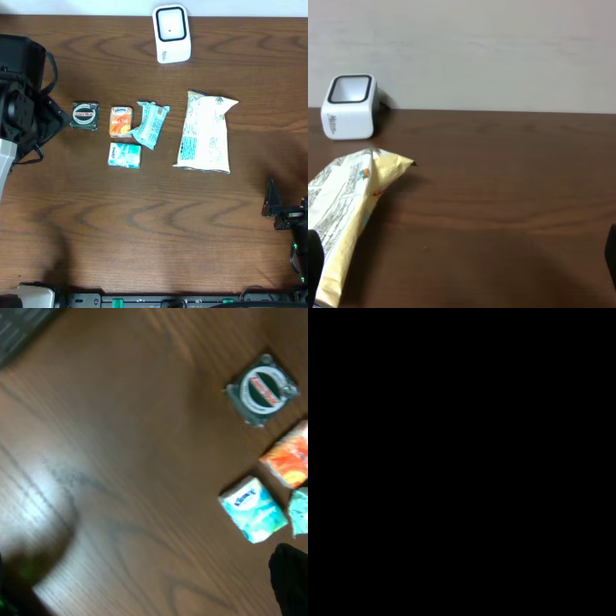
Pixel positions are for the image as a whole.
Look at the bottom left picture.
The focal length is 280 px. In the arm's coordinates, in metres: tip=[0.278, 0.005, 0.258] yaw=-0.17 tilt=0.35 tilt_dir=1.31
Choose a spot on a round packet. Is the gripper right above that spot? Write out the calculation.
Round packet: pixel (261, 389)
Where the gripper would land: (125, 466)
Error right in the image ≈ 0.158 m
Error up in the image ≈ 0.096 m
Image right, in the arm's axes = (cos(yaw), sin(yaw)) = (cos(-0.17), sin(-0.17)) = (0.986, -0.169)
Image up, in the arm's axes = (-sin(yaw), cos(yaw)) = (0.169, 0.986)
Move = error right × image right + error up × image up = 0.158 × (0.986, -0.169) + 0.096 × (0.169, 0.986) = (0.172, 0.068) m
Target = tip + move = (0.278, 0.005) + (0.172, 0.068) = (0.450, 0.073) m
Length of the move = √(0.172² + 0.068²) = 0.185 m
Lined up (within 0.02 m)? 0.185 ≥ 0.02, so no
